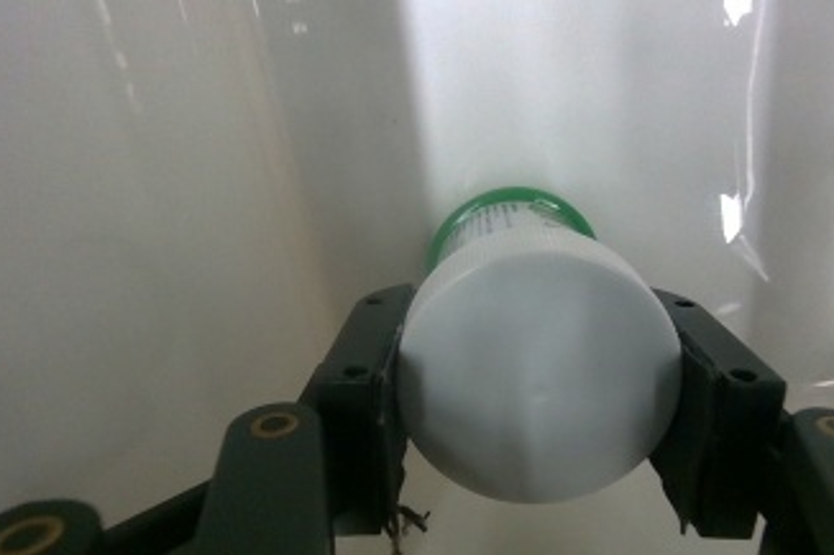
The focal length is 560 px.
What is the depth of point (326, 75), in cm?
12.3
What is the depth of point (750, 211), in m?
0.14
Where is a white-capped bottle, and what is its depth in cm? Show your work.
Position in the image: (535, 372)
Endpoints: (427, 457), (622, 262)
Apparent size = √((622 - 427)² + (457 - 262)²) = 276 px
Physical size ≈ 4.1 cm
Depth = focal length · physical size / apparent size = 560 · 4.1 / 276 = 8.3 cm
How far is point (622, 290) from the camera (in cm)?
7.6
